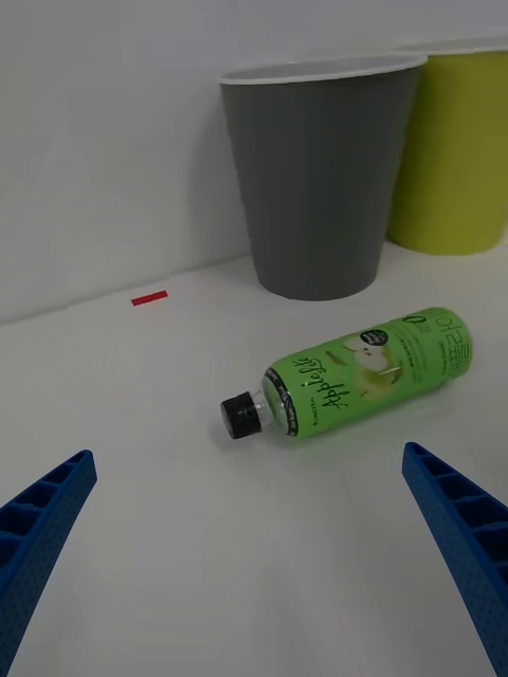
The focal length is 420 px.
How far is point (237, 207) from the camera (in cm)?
56.3
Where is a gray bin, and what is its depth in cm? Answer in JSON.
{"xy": [318, 180], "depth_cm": 39.4}
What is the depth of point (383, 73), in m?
0.338
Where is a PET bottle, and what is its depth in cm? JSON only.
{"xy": [360, 370], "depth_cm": 30.5}
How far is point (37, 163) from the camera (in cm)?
44.0
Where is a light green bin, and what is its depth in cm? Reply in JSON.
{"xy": [454, 148], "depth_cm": 45.6}
